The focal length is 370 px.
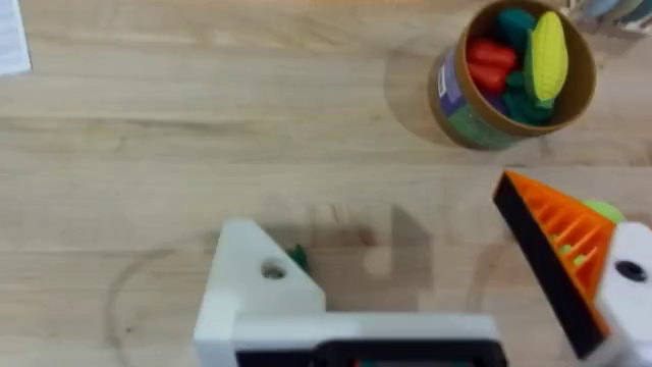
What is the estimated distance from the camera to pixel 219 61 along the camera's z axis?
1.511ft

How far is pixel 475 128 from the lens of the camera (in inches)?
17.01

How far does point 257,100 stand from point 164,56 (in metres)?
0.13

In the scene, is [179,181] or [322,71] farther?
[322,71]

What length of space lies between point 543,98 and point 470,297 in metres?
0.23

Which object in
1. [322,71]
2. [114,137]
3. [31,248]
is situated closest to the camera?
[31,248]

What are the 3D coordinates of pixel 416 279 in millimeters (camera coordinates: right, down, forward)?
(102, 102, 408)

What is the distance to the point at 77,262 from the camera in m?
0.37

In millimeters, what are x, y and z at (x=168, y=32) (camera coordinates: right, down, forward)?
(-194, -194, 465)

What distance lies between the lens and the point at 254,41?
0.47 m

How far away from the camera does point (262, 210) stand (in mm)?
412

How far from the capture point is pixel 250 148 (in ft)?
1.42

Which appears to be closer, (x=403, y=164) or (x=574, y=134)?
(x=403, y=164)

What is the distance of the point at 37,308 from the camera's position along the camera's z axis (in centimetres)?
35.5

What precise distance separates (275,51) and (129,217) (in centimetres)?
26.3

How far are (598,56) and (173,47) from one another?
0.59m

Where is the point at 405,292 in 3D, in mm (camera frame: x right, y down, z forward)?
(90, 114, 403)

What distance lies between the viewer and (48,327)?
35.1 centimetres

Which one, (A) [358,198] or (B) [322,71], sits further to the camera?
(B) [322,71]

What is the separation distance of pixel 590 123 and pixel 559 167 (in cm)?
8.8

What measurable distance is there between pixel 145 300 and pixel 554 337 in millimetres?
438

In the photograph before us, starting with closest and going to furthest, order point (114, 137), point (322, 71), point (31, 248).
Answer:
point (31, 248)
point (114, 137)
point (322, 71)

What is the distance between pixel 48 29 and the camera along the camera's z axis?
17.65 inches
